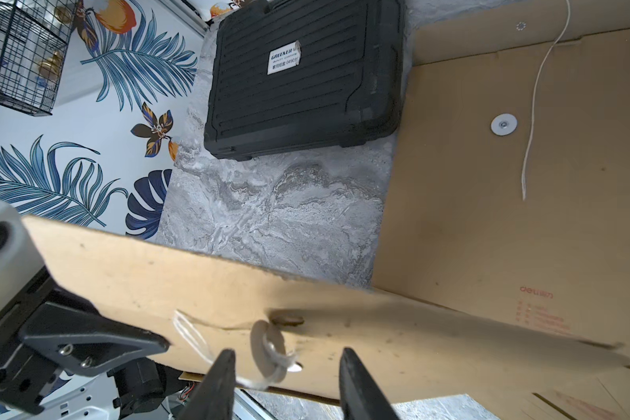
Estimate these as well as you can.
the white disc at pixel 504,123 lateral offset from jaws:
Right by 26 cm
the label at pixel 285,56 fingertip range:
45 cm
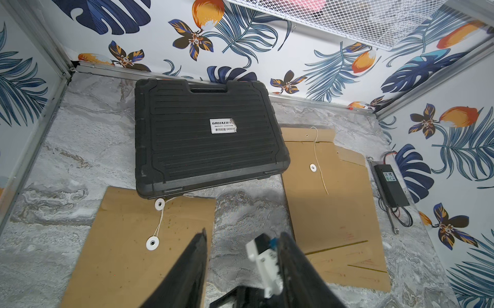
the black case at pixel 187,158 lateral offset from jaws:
Left by 12 cm
